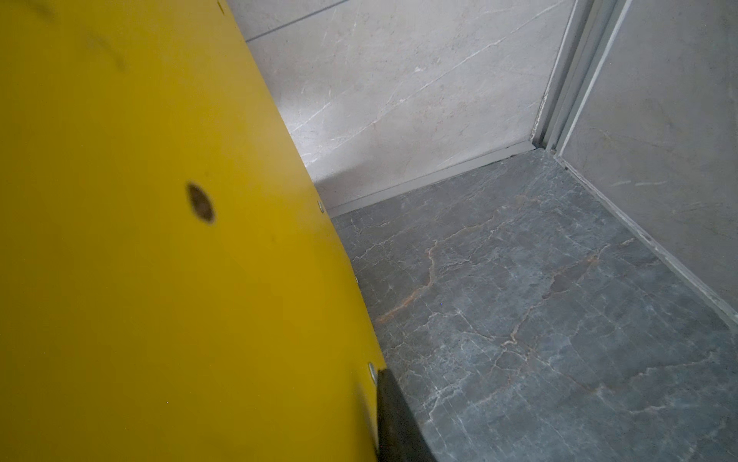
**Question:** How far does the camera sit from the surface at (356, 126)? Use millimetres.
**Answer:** Approximately 328mm

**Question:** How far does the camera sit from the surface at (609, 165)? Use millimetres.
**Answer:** Approximately 330mm

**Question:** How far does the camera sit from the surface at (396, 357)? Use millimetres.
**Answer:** Approximately 270mm

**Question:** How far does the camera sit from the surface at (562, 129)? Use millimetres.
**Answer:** Approximately 366mm

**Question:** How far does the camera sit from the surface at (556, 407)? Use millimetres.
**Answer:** Approximately 217mm

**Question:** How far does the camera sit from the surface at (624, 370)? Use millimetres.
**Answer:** Approximately 219mm

